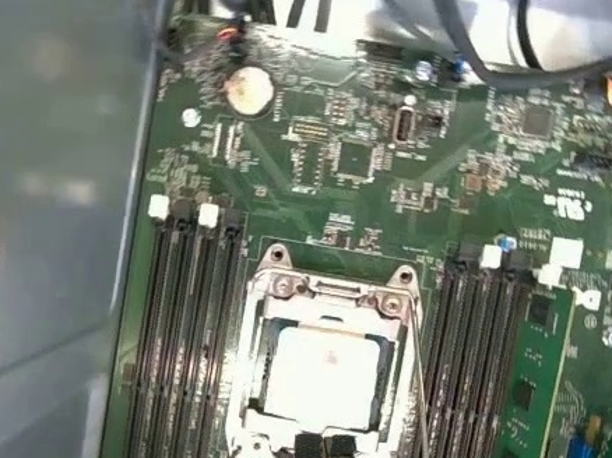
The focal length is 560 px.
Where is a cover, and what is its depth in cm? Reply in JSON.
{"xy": [330, 298], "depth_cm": 23.4}
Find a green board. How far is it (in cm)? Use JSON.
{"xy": [408, 169], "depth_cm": 23.7}
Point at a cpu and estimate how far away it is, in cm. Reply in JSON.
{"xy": [326, 370], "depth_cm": 23.2}
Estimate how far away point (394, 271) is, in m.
0.238
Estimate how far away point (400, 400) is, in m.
0.239
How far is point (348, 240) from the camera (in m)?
0.238
